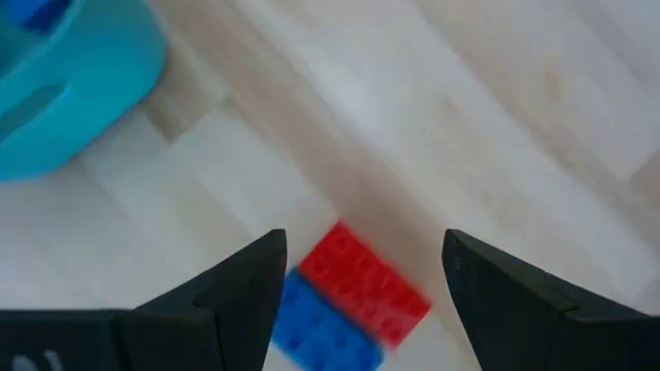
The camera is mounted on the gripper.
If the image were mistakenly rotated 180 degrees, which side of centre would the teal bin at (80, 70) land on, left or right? right
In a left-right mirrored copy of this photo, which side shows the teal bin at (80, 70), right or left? right
